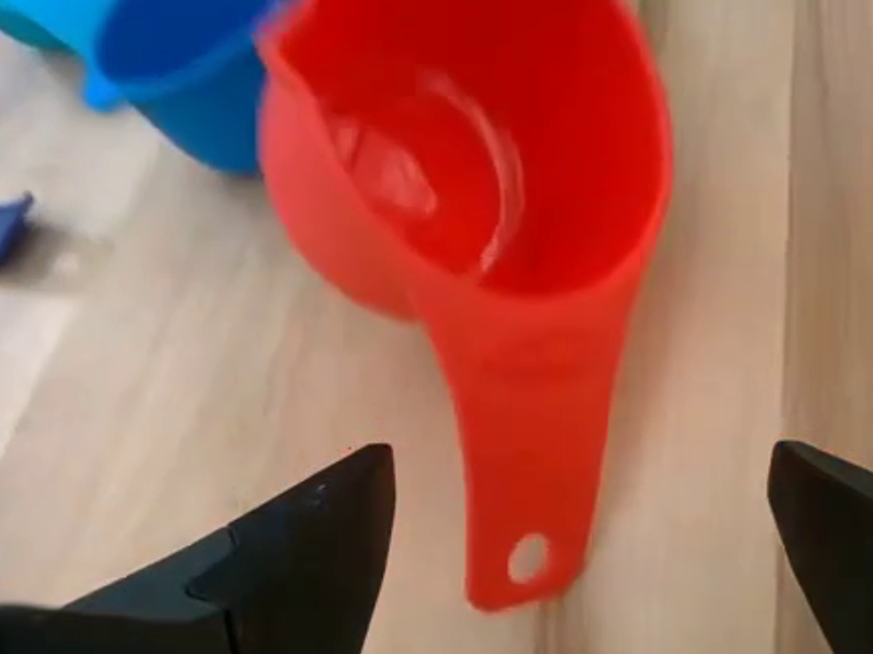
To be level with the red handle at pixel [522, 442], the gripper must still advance 2.1 cm.
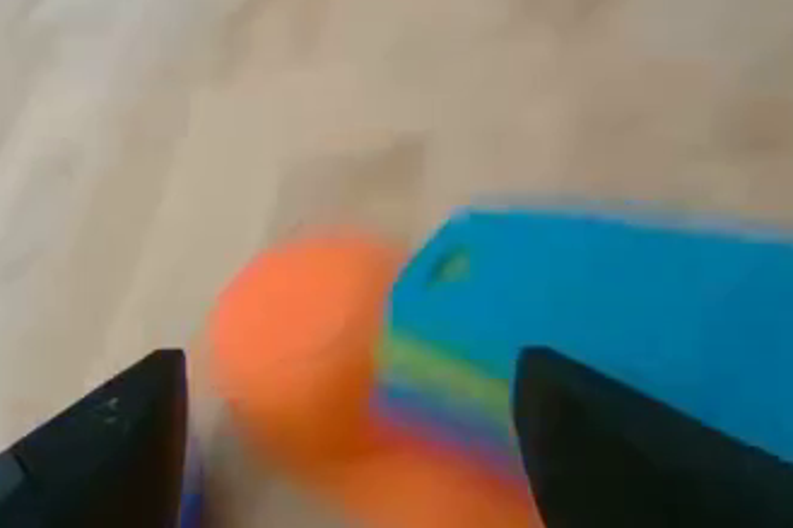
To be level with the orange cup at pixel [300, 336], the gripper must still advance 6.7 cm.
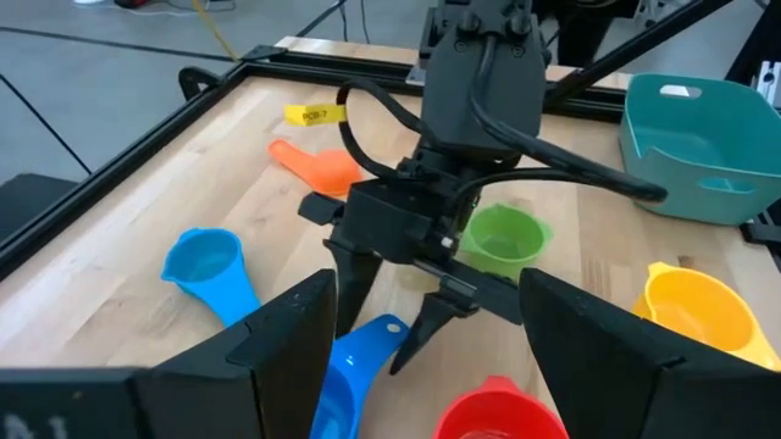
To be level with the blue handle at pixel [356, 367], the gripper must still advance 11.7 cm.
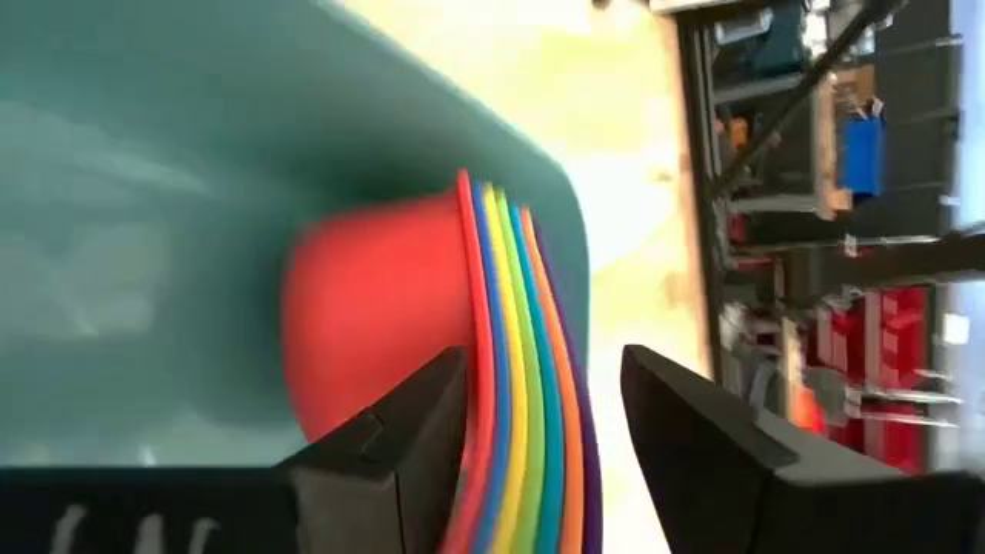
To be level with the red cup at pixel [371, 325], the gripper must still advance 1.9 cm.
